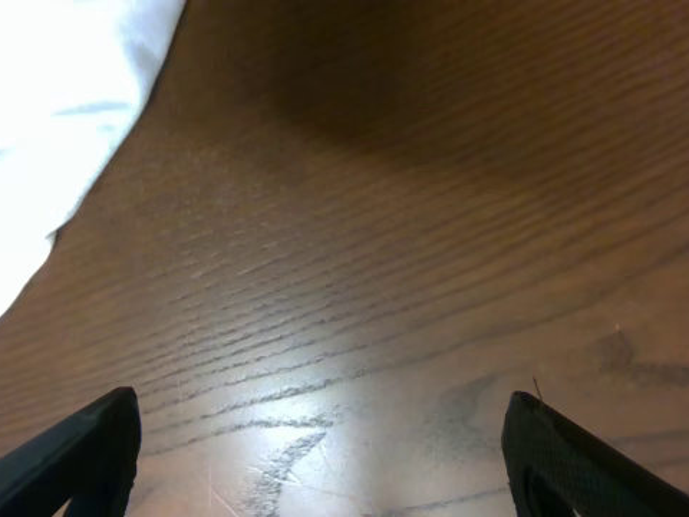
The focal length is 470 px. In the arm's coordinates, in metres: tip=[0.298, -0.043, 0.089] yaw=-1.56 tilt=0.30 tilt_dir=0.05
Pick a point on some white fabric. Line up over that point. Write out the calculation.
White fabric: pixel (7, 85)
Going straight down, the gripper lands at: (325, 309)
Error right in the picture ≈ -0.127 m
Error up in the picture ≈ 0.090 m
Picture right, in the arm's axes = (cos(yaw), sin(yaw)) = (cos(-1.56), sin(-1.56)) = (0.011, -1.000)
Picture up, in the arm's axes = (-sin(yaw), cos(yaw)) = (1.000, 0.011)
Move = error right × picture right + error up × picture up = -0.127 × (0.011, -1.000) + 0.090 × (1.000, 0.011) = (0.089, 0.128) m
New position = tip + move = (0.298, -0.043) + (0.089, 0.128) = (0.387, 0.085) m
Distance to move = √(0.089² + 0.128²) = 0.156 m
Lined up before the move (within 0.02 m)? 0.156 ≥ 0.02, so no
